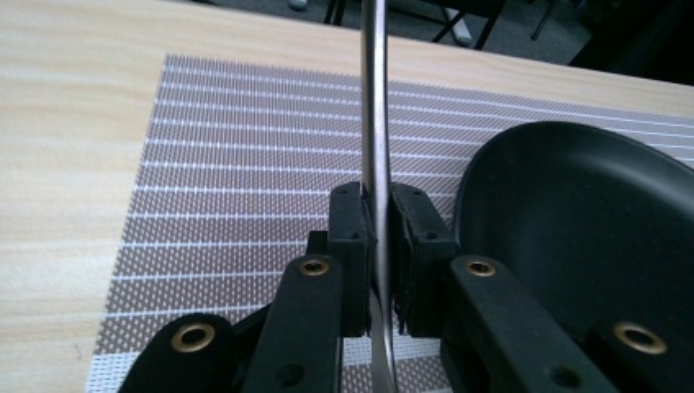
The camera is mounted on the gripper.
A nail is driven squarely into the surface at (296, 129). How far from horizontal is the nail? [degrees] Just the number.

89

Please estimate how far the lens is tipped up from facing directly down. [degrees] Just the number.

37

